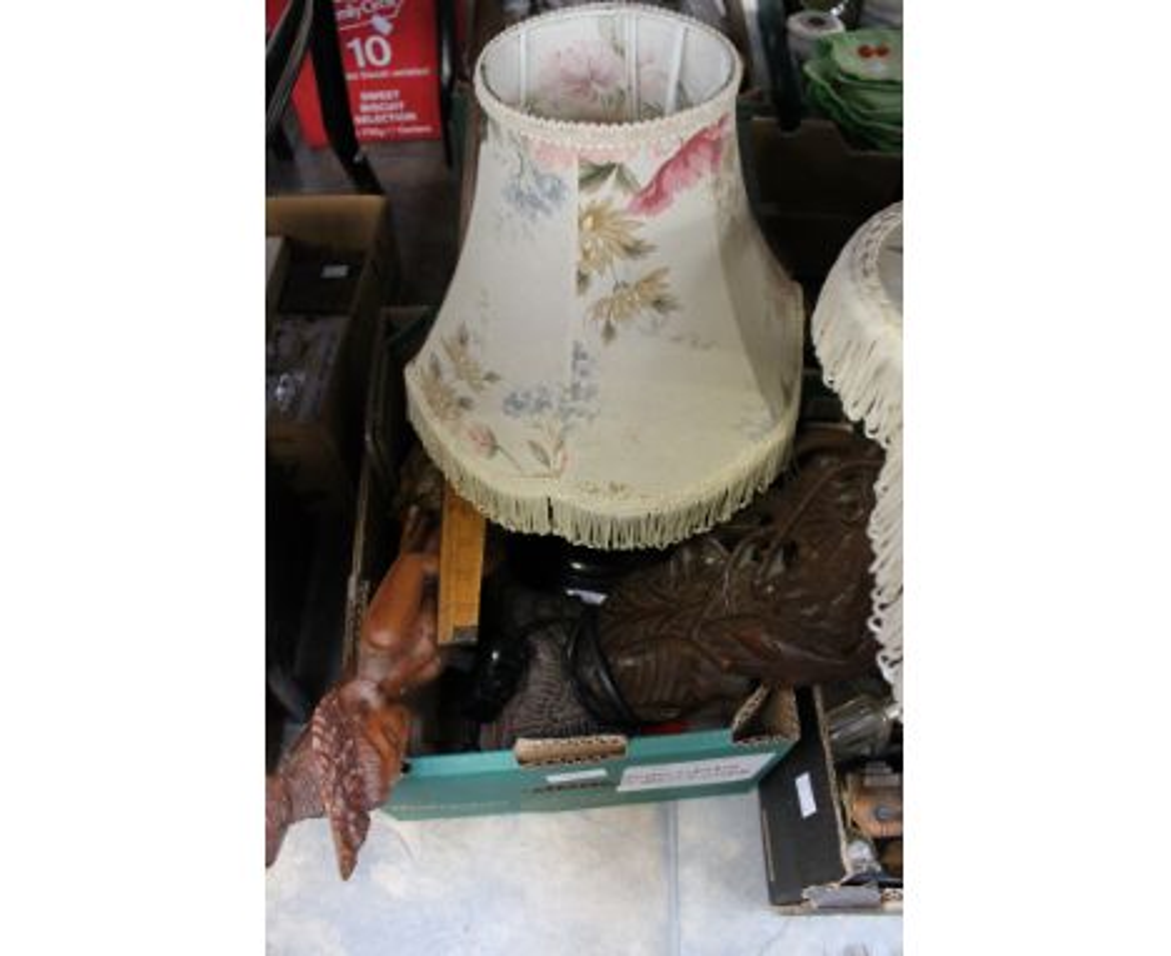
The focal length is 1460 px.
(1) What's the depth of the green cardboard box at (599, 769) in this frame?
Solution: The green cardboard box at (599, 769) sits about 122.9cm away.
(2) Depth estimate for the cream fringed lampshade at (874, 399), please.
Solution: Maybe 82.0cm.
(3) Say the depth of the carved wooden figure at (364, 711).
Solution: It's 108.9cm away.
